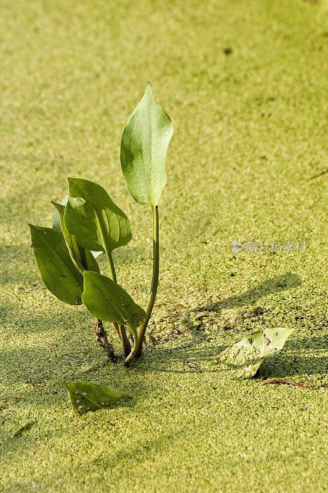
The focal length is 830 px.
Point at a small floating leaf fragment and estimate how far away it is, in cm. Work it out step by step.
Pixel: (252, 351)
Opposite edges: (212, 365), (295, 328)
Size in pixels = sqrt((295 - 212)^2 + (365 - 328)^2) = 91 px
Real size: about 8.4 cm
Depth = focal length * real size / size in pixels = 830 * 8.4 / 91 = 76.6 cm
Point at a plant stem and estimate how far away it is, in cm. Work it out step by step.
Pixel: (153, 280)
Opposite edges: (138, 357), (157, 206)
Size in pixels = sqrt((157 - 138)^2 + (357 - 206)^2) = 152 px
Real size: about 13.8 cm
Depth = focal length * real size / size in pixels = 830 * 13.8 / 152 = 75.4 cm
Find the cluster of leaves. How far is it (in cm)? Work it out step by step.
Pixel: (108, 231)
Opposite edges: (103, 337), (149, 85)
Size in pixels = sqrt((149 - 103)^2 + (337 - 85)^2) = 256 px
Real size: about 23.1 cm
Depth = focal length * real size / size in pixels = 830 * 23.1 / 256 = 74.9 cm
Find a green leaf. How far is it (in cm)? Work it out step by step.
Pixel: (145, 150)
Opposite edges: (143, 203), (149, 84)
Size in pixels = sqrt((149 - 143)^2 + (203 - 84)^2) = 119 px
Real size: about 10.8 cm
Depth = focal length * real size / size in pixels = 830 * 10.8 / 119 = 75.3 cm
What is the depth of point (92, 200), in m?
0.73
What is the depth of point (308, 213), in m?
1.05
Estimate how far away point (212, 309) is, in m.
0.88
